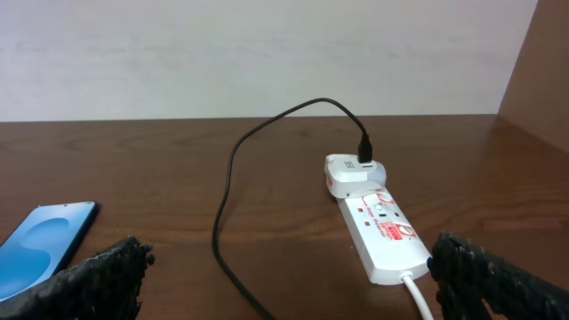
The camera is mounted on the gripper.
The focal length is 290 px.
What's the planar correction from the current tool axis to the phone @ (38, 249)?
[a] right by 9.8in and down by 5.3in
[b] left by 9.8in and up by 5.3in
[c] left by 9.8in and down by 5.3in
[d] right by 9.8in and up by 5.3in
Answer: c
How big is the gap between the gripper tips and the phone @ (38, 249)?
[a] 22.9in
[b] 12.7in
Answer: b
